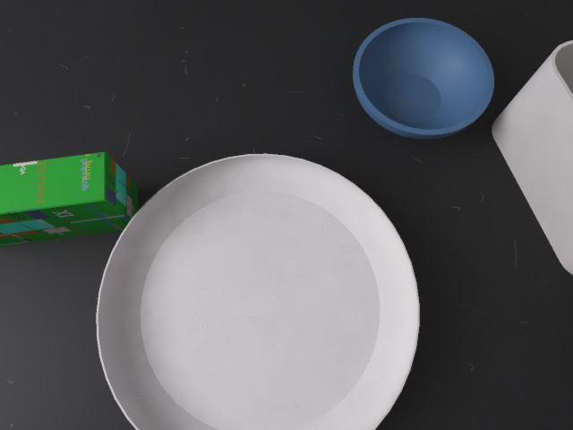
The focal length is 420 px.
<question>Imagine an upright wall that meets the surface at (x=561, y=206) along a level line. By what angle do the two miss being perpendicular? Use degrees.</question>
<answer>90</answer>
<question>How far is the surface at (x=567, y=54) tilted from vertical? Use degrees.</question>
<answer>0</answer>
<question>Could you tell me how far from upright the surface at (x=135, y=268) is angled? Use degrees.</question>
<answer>61</answer>
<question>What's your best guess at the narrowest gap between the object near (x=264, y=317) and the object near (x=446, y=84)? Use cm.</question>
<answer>5.1</answer>
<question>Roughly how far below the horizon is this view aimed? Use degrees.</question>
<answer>71</answer>
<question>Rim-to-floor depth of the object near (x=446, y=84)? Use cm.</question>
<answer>3.2</answer>
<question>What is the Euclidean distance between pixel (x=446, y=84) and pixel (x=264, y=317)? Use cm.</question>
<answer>23.9</answer>
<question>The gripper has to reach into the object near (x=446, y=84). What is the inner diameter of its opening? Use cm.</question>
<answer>9.7</answer>
